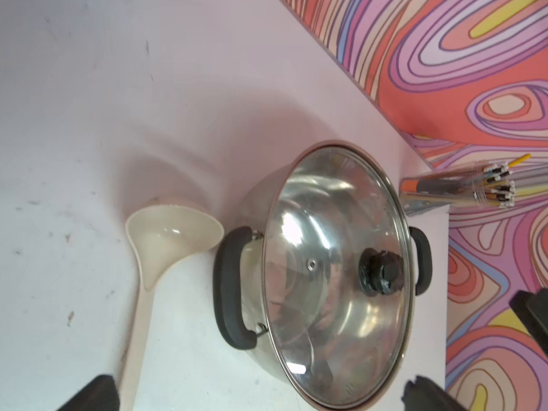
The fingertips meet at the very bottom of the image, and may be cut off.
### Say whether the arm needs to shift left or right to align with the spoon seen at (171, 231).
left

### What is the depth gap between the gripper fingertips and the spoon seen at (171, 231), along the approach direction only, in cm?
20.6 cm

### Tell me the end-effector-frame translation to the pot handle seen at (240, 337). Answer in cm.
1.5 cm left, 7.5 cm down, 9.3 cm forward

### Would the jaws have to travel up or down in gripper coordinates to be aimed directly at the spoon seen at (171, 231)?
down

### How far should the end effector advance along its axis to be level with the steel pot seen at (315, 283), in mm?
296 mm

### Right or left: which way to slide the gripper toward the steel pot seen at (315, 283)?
right

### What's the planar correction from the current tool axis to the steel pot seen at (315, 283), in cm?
7.9 cm right, 18.5 cm down

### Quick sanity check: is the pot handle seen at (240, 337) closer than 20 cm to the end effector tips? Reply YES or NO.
YES

